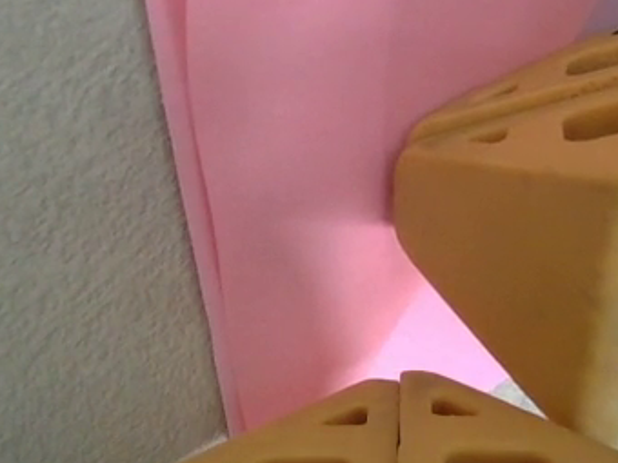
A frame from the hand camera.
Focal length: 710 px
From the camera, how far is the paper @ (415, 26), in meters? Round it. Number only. 0.09
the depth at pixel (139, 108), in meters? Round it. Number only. 0.08
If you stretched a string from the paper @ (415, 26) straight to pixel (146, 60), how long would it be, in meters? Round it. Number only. 0.03
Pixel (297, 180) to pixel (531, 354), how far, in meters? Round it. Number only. 0.03
